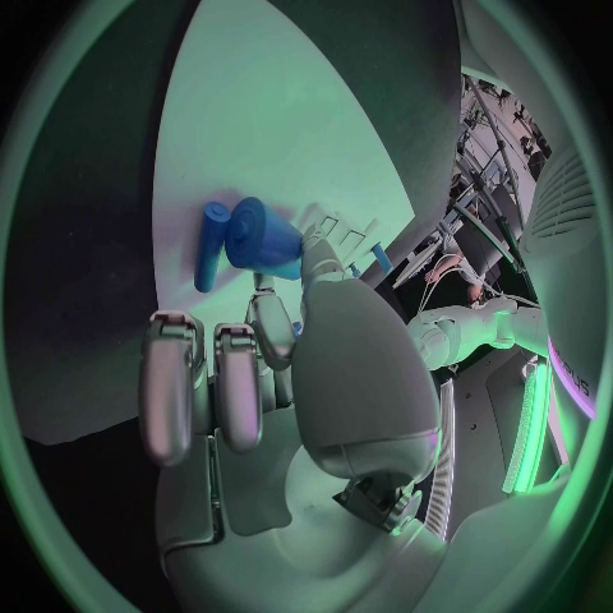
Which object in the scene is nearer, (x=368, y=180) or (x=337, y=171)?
(x=337, y=171)

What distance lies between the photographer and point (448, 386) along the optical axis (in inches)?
77.28

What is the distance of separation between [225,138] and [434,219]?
2.013 feet

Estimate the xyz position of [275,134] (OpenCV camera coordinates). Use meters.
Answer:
(-0.014, -0.071, 0.072)

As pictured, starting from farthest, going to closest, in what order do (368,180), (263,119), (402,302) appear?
1. (402,302)
2. (368,180)
3. (263,119)

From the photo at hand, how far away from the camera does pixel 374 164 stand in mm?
126

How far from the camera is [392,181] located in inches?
6.41

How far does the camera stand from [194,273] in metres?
0.10

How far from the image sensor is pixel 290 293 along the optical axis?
0.753ft

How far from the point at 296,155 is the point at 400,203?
205 mm

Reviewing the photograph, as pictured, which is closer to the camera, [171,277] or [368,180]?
[171,277]

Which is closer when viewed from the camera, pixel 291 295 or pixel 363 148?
pixel 363 148

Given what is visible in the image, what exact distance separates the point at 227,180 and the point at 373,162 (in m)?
0.12

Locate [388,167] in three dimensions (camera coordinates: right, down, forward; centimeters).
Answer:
(8.8, -11.2, 14.0)

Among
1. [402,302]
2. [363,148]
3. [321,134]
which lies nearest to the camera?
[321,134]

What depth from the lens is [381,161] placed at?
0.13 m

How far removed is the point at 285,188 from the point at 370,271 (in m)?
0.39

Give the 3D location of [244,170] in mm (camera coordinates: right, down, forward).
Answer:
(-31, -58, 78)

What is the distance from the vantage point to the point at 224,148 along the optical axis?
6.4 cm

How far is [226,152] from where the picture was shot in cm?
6.6

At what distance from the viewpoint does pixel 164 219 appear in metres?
0.07

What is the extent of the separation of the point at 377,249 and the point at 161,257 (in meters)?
0.28
